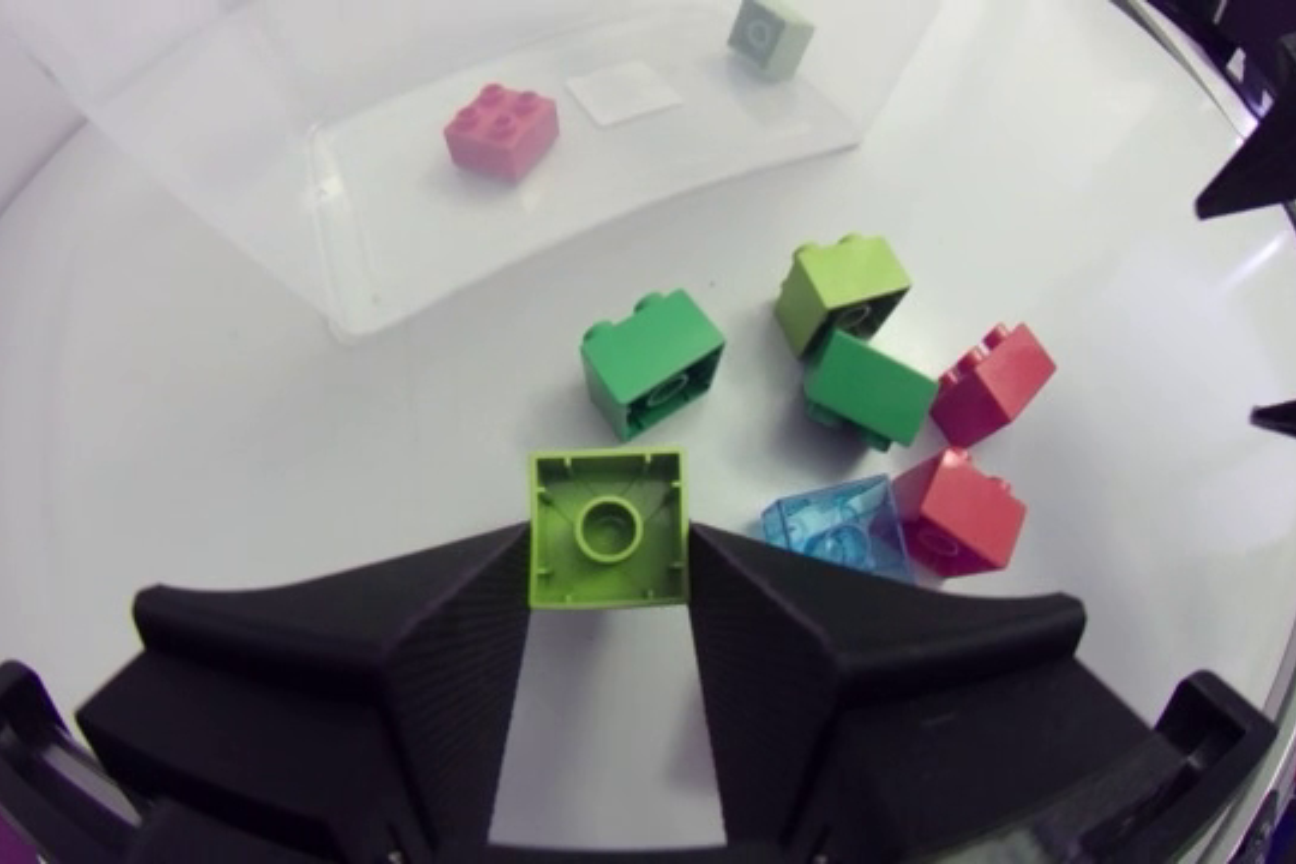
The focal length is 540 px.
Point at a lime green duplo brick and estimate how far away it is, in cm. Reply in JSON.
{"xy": [608, 493], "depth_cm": 10.9}
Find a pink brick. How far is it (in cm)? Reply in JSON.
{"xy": [992, 385], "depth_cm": 12.4}
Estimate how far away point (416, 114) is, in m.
0.117
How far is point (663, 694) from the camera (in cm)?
12.8
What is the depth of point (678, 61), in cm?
12.6
